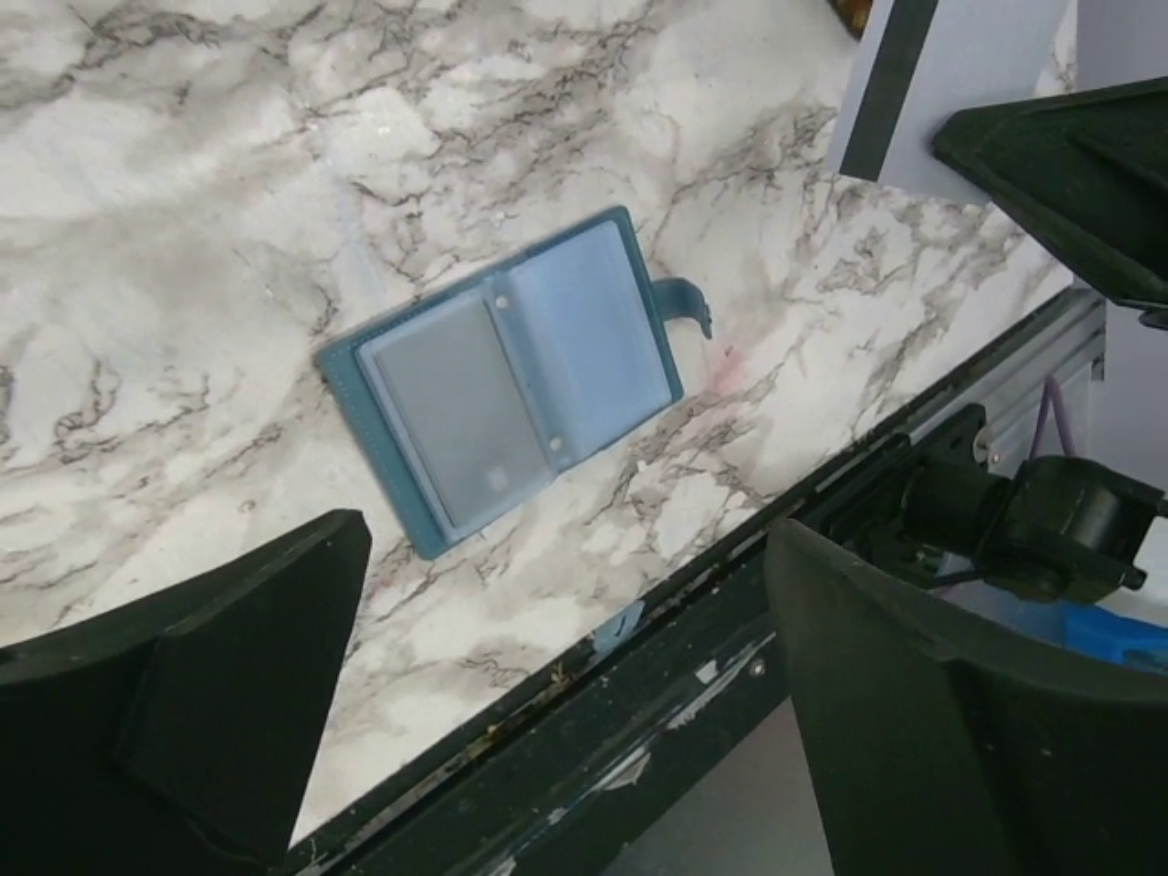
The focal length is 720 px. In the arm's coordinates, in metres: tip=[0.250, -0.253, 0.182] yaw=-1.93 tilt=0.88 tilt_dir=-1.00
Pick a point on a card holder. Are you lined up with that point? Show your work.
Card holder: at (493, 384)
Where the gripper would land if it went straight down: (328, 424)
Error right in the picture ≈ 0.067 m
Error up in the picture ≈ 0.012 m
Picture right, in the arm's axes = (cos(yaw), sin(yaw)) = (cos(-1.93), sin(-1.93)) = (-0.352, -0.936)
Picture up, in the arm's axes = (-sin(yaw), cos(yaw)) = (0.936, -0.352)
Move = error right * picture right + error up * picture up = 0.067 * (-0.352, -0.936) + 0.012 * (0.936, -0.352) = (-0.012, -0.067) m
New position = tip + move = (0.250, -0.253) + (-0.012, -0.067) = (0.238, -0.320) m
Length of the move = sqrt((-0.012)^2 + (-0.067)^2) = 0.068 m
Lined up (within 0.02 m)? 0.068 >= 0.02, so no
